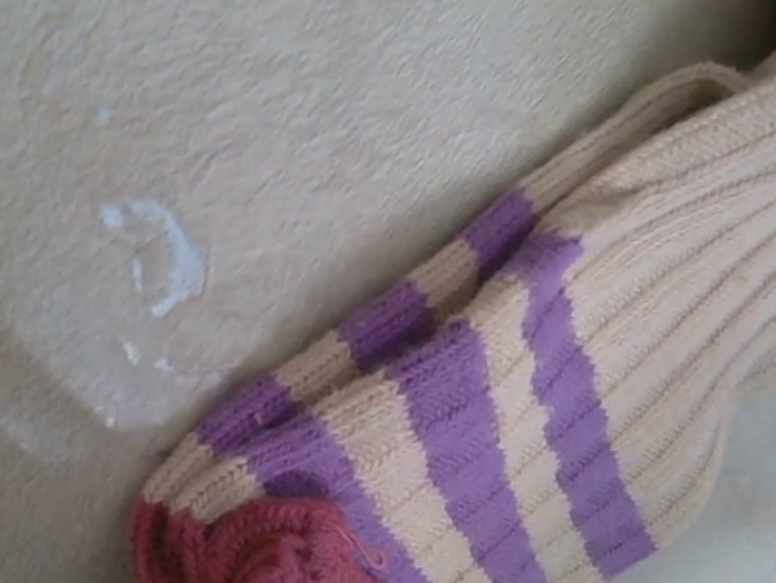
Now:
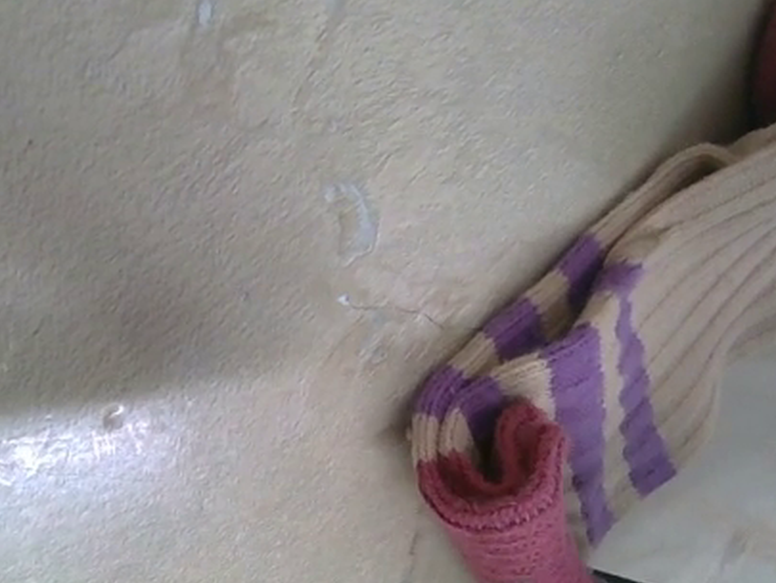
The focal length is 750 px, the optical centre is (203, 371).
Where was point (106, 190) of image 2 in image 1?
out of view
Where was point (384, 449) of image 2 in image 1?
hidden
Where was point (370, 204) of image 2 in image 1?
[190, 228]
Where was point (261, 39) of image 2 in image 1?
out of view
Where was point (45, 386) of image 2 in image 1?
out of view
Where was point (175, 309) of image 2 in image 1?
out of view
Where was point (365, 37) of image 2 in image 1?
out of view
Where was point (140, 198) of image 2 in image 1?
out of view
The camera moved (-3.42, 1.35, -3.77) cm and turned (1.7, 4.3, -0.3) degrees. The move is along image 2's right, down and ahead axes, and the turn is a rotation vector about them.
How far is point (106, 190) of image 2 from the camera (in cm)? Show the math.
Match in image 1: out of view, so can't triangulate
Depth ≈ 9.3 cm
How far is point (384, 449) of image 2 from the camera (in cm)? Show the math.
Match in image 1: hidden, so can't triangulate
Depth ≈ 14.4 cm
